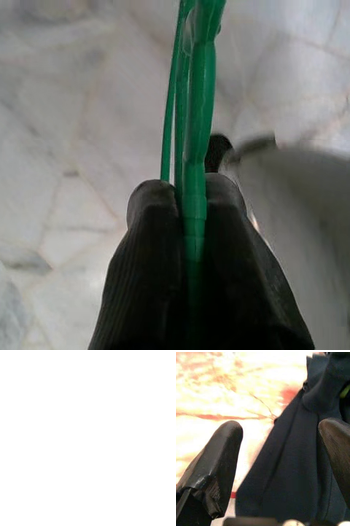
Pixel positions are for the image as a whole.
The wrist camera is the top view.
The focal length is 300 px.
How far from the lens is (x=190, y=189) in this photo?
0.232 ft

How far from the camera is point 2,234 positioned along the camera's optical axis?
65.5 cm

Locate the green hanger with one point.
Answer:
(190, 109)

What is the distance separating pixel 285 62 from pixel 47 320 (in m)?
0.775

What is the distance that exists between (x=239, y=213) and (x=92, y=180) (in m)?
0.596

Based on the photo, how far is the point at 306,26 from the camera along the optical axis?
0.592 meters

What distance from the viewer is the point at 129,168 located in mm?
627

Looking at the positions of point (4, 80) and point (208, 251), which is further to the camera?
point (4, 80)

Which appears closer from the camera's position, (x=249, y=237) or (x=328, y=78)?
(x=249, y=237)

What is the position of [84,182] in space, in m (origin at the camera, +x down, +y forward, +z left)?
(0.017, 0.633, 0.198)

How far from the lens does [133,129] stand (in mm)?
616

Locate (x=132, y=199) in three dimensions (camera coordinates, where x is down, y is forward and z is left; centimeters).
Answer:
(0.7, 8.2, 1.2)

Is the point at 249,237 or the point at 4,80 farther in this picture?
the point at 4,80

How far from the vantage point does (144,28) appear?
0.593 m

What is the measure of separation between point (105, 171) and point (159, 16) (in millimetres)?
336

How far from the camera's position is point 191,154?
2.82 inches

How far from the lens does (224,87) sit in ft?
1.964

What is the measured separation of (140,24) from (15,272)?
61.5 centimetres
